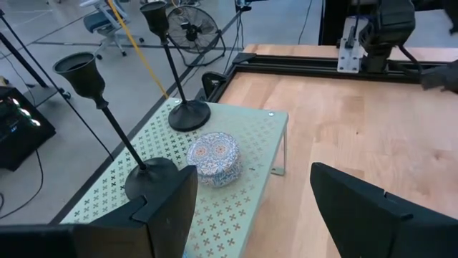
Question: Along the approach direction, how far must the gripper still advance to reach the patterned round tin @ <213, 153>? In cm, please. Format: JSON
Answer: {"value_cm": 14.9}

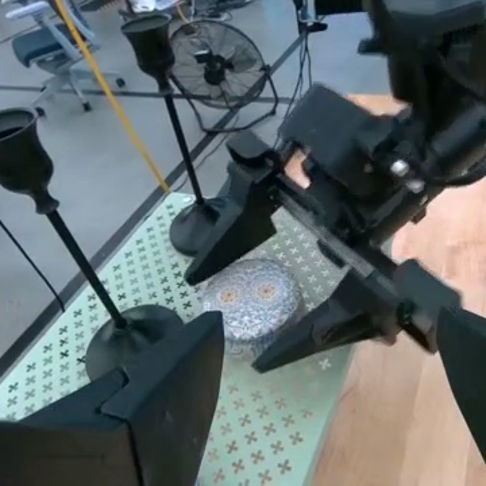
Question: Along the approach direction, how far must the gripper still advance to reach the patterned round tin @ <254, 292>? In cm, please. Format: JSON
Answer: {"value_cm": 14.6}

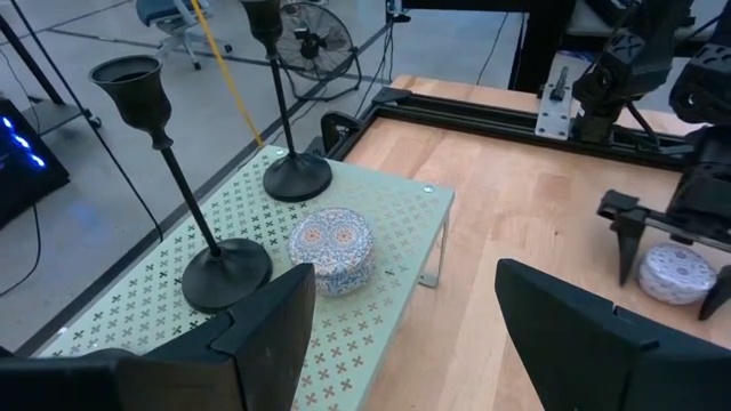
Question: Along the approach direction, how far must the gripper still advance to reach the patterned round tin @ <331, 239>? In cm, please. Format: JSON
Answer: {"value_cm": 14.6}

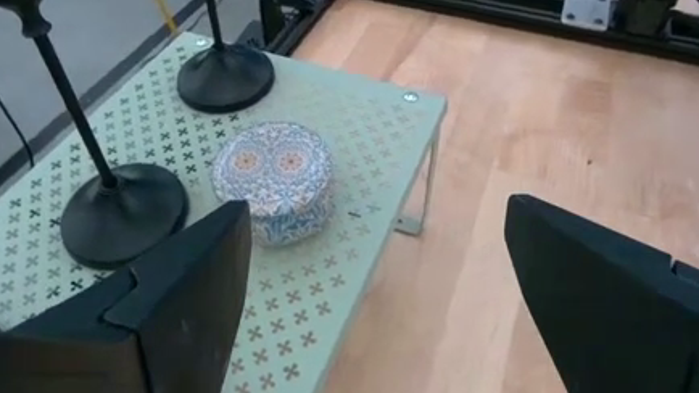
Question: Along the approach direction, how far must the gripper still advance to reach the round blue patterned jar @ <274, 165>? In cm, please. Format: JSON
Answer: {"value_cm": 14.8}

